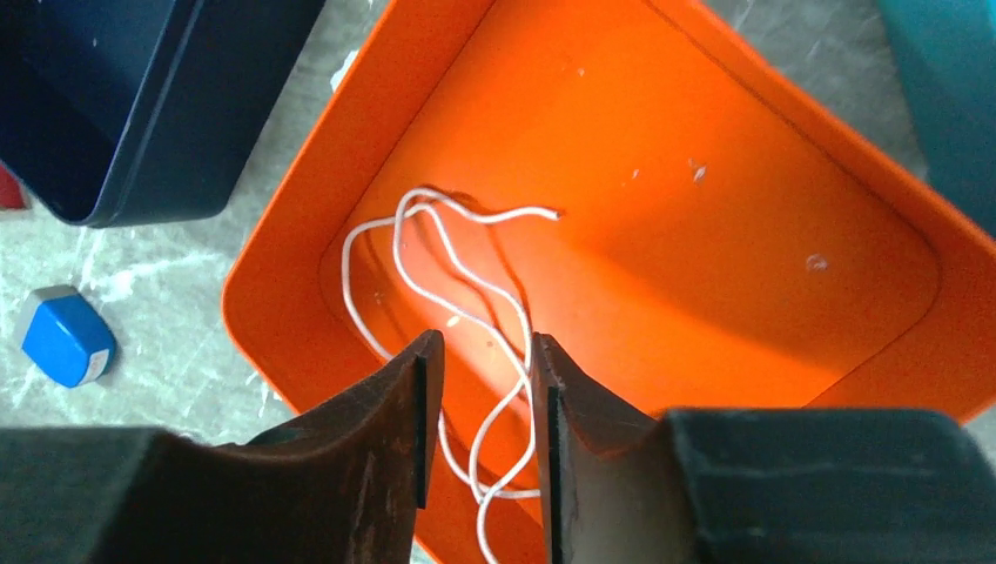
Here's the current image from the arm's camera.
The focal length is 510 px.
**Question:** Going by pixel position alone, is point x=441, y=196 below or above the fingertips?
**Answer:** Above

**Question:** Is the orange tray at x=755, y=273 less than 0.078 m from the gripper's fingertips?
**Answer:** No

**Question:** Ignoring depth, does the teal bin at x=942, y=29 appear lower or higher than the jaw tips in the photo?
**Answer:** Higher

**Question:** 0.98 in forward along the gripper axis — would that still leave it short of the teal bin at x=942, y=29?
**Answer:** Yes

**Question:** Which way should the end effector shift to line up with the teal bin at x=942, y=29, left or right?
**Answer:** Right

